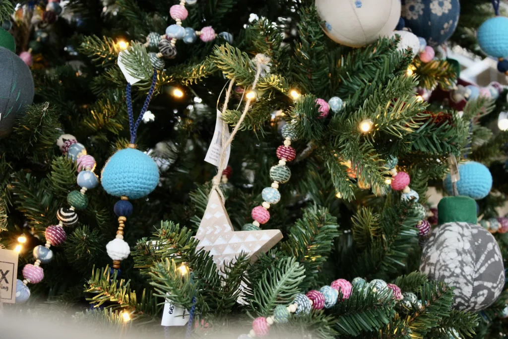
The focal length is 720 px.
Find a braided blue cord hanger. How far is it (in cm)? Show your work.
Location: (143, 110)
Edges: (130, 143), (154, 71)
Apparent size = sqrt((154 - 130)^2 + (143 - 71)^2) = 76 px
True size ≈ 6.8 cm
Distance = focal length * true size / apparent size = 720 * 6.8 / 76 = 64.4 cm
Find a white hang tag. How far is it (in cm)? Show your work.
Location: (218, 144)
Edges: (215, 165), (220, 110)
Apparent size = sqrt((220 - 215)^2 + (165 - 110)^2) = 55 px
True size ≈ 4.8 cm
Distance = focal length * true size / apparent size = 720 * 4.8 / 55 = 62.8 cm
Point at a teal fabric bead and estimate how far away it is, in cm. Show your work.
Location: (130, 174)
Edges: (100, 176), (158, 172)
Apparent size = sqrt((158 - 100)^2 + (176 - 172)^2) = 58 px
True size ≈ 4.9 cm
Distance = focal length * true size / apparent size = 720 * 4.9 / 58 = 60.8 cm
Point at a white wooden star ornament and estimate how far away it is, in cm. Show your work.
Location: (228, 238)
Edges: (200, 223), (267, 250)
Apparent size = sqrt((267 - 200)^2 + (250 - 223)^2) = 72 px
True size ≈ 5.8 cm
Distance = focal length * true size / apparent size = 720 * 5.8 / 72 = 58.0 cm
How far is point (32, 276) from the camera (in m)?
0.612
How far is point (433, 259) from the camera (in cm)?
65.2
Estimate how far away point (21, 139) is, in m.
0.629
